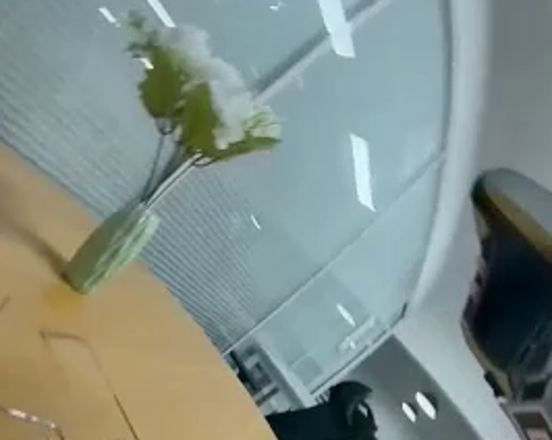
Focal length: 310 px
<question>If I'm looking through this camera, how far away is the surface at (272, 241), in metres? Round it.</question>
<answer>It's 1.34 m away.</answer>
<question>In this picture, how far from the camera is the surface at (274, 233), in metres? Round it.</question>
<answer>Estimated at 1.31 m.</answer>
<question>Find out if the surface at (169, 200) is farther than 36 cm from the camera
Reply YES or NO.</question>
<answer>YES</answer>
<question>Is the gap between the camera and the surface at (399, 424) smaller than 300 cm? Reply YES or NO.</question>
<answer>NO</answer>
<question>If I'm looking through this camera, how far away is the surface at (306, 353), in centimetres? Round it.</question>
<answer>It's 259 cm away.</answer>
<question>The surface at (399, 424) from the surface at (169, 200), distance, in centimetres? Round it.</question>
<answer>Close to 480 cm.</answer>
